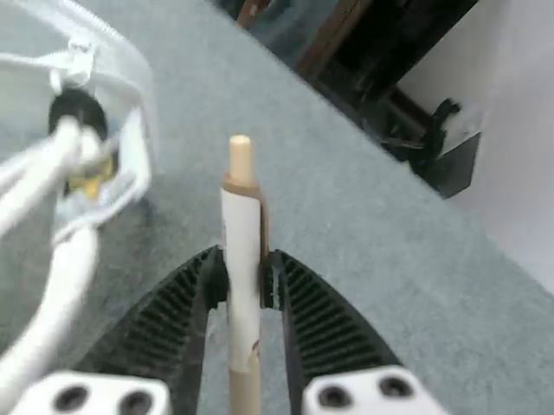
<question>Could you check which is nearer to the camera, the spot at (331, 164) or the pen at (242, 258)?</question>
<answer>The pen at (242, 258)</answer>
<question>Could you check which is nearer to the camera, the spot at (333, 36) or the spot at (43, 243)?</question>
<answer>The spot at (43, 243)</answer>
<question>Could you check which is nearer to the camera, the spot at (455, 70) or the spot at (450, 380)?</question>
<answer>The spot at (450, 380)</answer>
